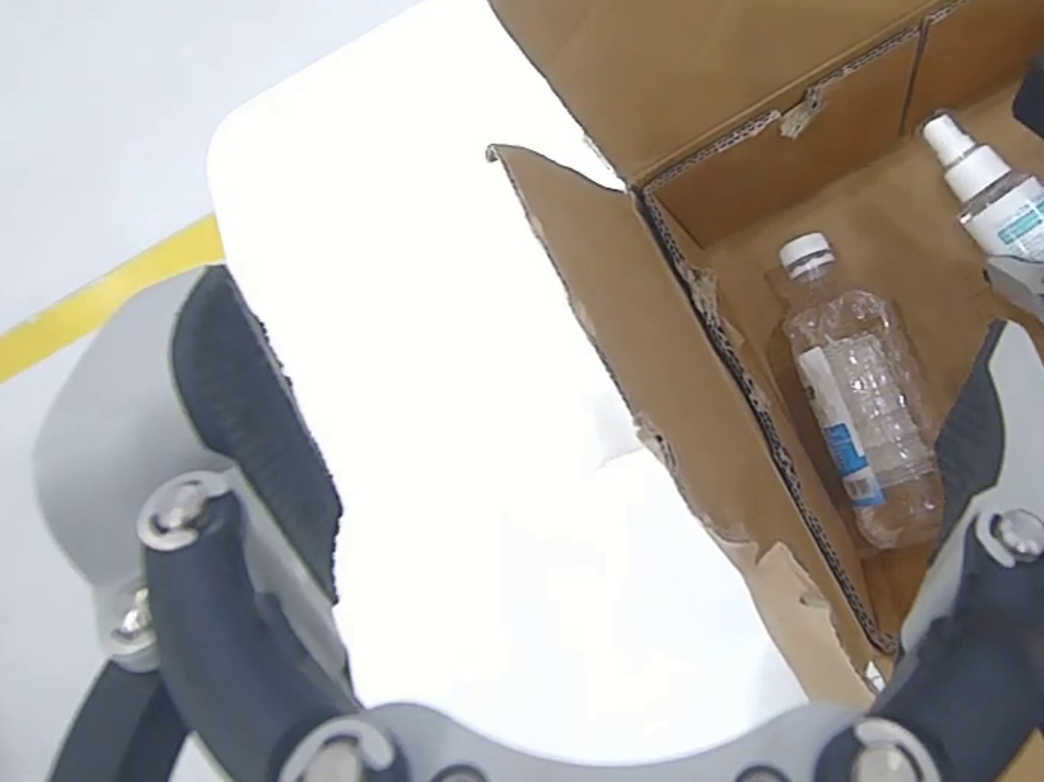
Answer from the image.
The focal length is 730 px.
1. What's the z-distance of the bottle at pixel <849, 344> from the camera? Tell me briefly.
The depth at the bottle at pixel <849, 344> is 41.8 centimetres.
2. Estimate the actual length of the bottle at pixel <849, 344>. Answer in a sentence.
The longest measurement of the bottle at pixel <849, 344> is around 18.6 centimetres.
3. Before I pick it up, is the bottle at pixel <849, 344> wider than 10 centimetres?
No.
